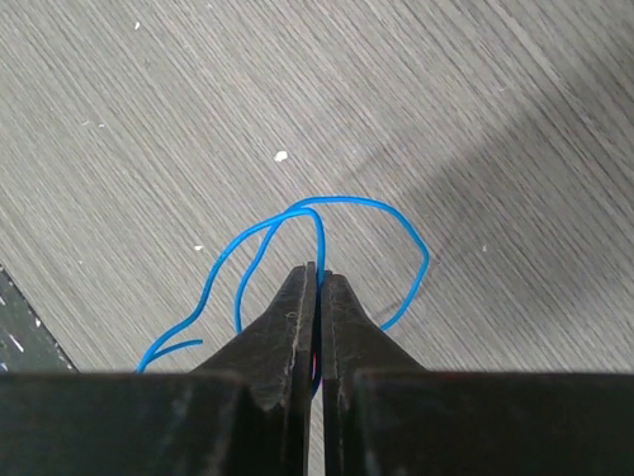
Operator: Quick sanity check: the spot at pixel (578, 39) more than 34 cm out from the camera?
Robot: no
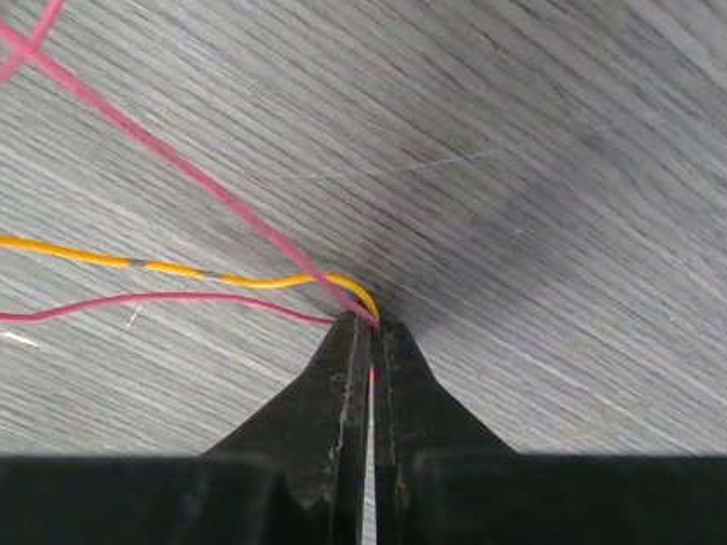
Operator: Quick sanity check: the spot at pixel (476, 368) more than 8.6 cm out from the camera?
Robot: yes
